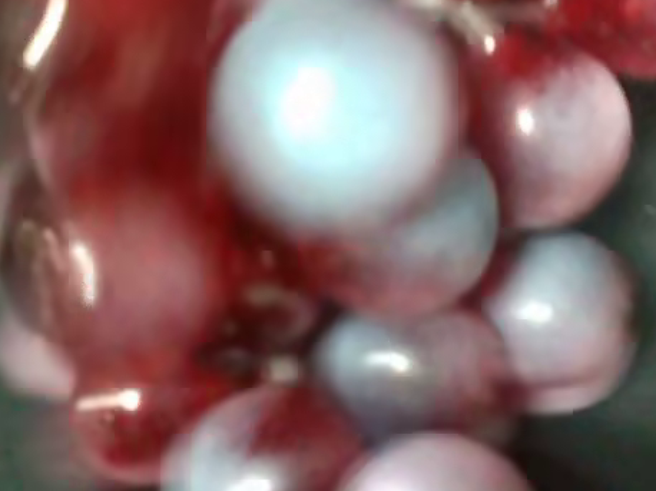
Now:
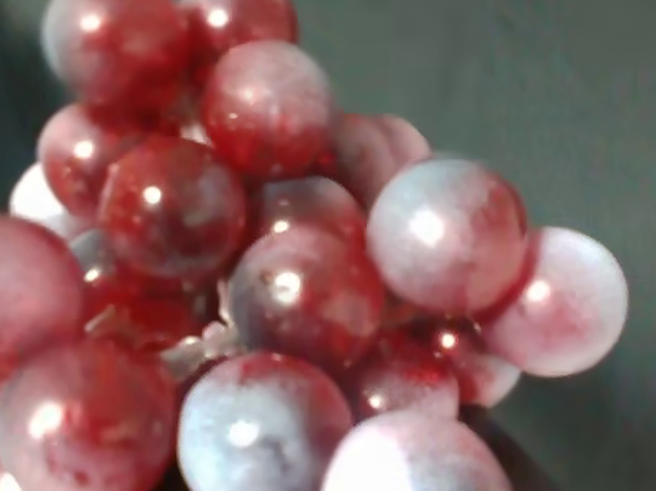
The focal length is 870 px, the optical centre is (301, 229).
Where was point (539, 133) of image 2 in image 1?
out of view
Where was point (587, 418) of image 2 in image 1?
out of view
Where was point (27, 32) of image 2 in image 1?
out of view
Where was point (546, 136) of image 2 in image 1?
out of view
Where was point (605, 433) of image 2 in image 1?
out of view
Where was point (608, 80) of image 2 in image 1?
out of view
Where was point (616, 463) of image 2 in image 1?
out of view
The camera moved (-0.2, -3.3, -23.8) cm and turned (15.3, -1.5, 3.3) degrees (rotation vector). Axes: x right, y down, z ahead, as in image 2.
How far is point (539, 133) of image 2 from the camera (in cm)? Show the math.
Same point in image 1: out of view, so can't triangulate
Estimated depth ≈ 37.0 cm
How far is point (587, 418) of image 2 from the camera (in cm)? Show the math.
Same point in image 1: out of view, so can't triangulate
Estimated depth ≈ 37.6 cm
